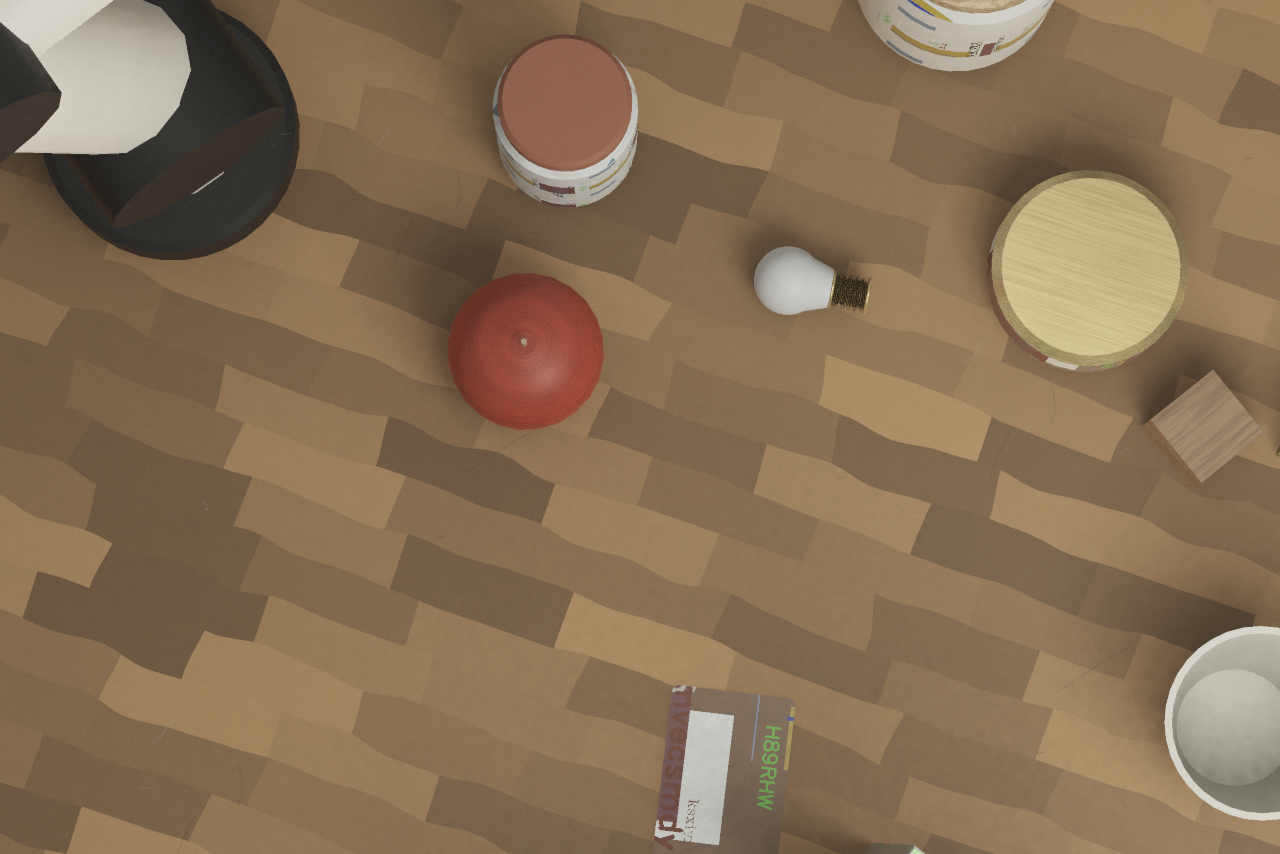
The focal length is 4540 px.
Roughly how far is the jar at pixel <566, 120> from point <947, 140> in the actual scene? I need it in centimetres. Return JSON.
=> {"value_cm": 20}
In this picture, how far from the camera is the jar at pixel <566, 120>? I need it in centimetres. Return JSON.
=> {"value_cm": 188}
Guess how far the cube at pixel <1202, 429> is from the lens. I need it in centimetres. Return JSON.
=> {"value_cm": 195}
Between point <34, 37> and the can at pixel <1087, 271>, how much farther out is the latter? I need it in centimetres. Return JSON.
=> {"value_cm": 40}
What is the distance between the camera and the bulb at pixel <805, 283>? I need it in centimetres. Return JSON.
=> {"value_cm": 196}
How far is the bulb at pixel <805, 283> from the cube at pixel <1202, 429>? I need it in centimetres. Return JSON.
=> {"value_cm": 18}
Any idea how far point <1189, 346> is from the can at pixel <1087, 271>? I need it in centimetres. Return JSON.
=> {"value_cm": 7}
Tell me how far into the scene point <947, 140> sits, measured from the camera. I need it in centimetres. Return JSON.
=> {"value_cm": 199}
